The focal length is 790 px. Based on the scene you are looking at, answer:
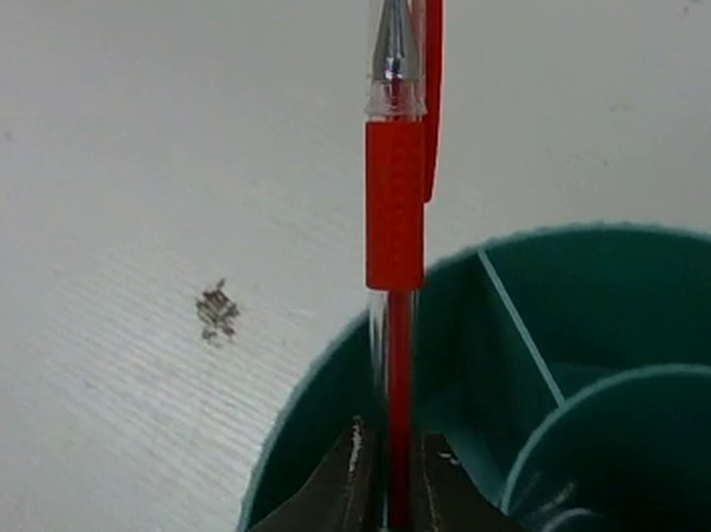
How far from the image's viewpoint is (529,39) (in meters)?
0.327

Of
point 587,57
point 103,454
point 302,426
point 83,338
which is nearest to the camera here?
point 302,426

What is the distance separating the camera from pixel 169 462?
0.242m

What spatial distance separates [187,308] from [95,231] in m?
0.048

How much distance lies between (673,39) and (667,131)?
0.160 feet

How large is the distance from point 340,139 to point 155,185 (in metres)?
0.070

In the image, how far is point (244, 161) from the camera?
30.0 cm

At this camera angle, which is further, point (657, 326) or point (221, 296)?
point (221, 296)

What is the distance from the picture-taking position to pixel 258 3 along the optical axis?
34.2 centimetres

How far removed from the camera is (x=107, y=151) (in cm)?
30.5

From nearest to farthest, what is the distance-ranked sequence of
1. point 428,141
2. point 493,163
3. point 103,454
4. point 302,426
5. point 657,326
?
point 428,141, point 302,426, point 657,326, point 103,454, point 493,163

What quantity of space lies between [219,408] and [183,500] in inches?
1.21

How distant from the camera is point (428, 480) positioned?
11.2 cm

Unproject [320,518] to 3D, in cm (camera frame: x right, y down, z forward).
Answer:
(-0.4, 3.1, 9.6)

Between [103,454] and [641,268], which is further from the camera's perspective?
[103,454]

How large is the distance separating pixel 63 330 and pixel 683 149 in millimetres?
232

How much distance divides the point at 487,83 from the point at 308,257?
0.104 meters

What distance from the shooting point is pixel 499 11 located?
1.099 feet

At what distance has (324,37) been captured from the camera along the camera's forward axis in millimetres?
331

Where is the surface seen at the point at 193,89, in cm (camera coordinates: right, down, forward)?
(-6.3, -6.8, 31.9)

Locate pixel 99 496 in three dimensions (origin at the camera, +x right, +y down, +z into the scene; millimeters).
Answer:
(-78, 70, 237)

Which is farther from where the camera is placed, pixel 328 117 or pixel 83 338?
pixel 328 117

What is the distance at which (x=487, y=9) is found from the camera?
1.102 feet
